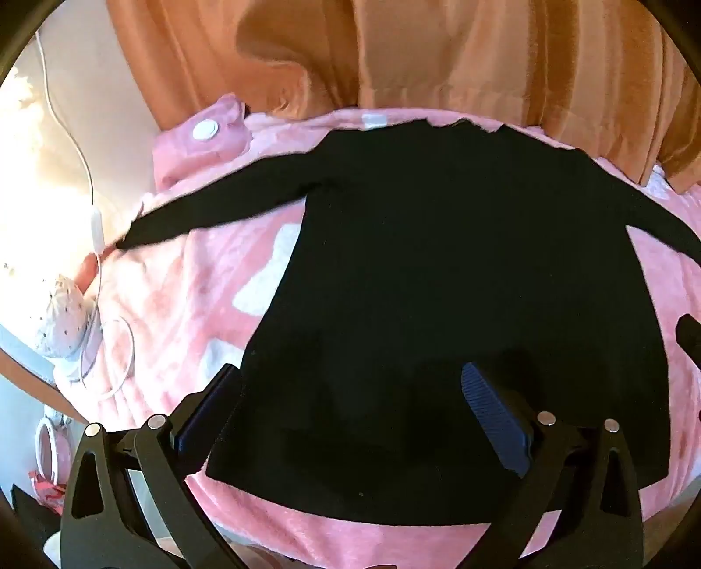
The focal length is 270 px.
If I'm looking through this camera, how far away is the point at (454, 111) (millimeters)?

Approximately 373 millimeters.

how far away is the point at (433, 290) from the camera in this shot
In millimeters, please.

Approximately 212 millimeters.

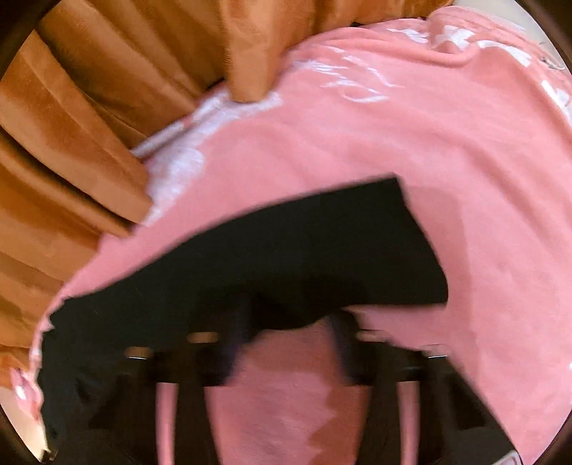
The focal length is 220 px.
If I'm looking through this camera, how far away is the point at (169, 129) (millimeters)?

Approximately 254 millimeters.

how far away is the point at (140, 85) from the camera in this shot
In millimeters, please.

Approximately 212 millimeters.

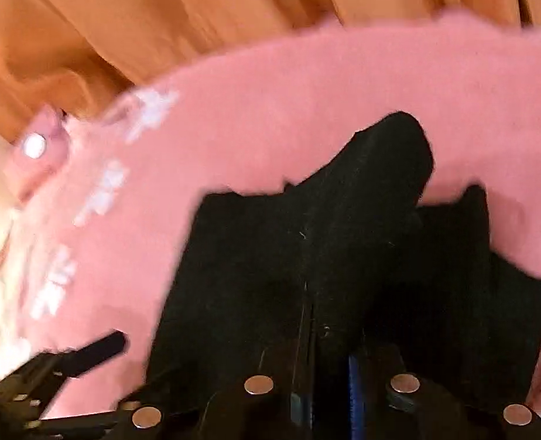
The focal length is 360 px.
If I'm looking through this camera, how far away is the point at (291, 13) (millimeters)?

Approximately 429 millimeters.

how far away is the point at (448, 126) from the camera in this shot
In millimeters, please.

Approximately 272 millimeters.

